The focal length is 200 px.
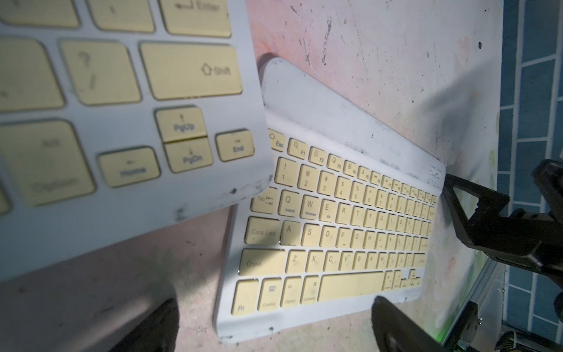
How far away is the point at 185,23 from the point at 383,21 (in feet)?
0.494

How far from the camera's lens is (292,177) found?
11.8 cm

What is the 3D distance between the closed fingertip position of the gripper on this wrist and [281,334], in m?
0.055

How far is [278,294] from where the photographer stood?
123mm

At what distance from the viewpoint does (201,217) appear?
0.096 meters

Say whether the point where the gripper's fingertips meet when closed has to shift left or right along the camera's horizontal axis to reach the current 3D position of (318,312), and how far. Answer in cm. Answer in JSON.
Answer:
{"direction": "right", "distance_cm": 3.1}

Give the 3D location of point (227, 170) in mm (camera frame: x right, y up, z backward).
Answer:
(-19, 6, -79)

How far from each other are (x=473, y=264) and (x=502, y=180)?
0.645ft

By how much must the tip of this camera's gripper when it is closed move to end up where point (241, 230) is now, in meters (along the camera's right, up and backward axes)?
(-0.018, 0.029, -0.010)

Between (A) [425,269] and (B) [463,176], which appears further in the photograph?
(B) [463,176]

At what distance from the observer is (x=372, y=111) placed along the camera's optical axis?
0.498 ft

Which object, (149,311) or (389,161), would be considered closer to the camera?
(149,311)

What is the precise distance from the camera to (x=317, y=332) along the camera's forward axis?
0.150m

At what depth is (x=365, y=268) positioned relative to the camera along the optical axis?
6.62 inches

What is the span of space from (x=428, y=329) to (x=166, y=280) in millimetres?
345

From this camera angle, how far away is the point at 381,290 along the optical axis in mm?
187

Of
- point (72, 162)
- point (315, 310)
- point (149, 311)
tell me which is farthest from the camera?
point (315, 310)

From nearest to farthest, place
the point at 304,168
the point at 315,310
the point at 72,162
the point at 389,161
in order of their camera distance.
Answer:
the point at 72,162
the point at 304,168
the point at 315,310
the point at 389,161

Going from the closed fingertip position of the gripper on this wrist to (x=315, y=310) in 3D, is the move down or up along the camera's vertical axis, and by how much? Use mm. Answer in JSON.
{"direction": "down", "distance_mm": 33}

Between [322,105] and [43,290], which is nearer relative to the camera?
[43,290]

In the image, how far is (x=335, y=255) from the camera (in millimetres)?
146

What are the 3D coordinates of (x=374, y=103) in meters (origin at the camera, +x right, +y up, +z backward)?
(0.077, 0.061, -0.152)

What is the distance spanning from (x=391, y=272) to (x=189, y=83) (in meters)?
0.219

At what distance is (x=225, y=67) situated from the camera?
76mm

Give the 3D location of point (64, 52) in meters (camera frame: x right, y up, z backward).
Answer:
(-0.056, 0.034, -0.053)

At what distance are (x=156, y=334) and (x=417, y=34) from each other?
0.261 m

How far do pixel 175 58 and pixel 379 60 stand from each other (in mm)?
149
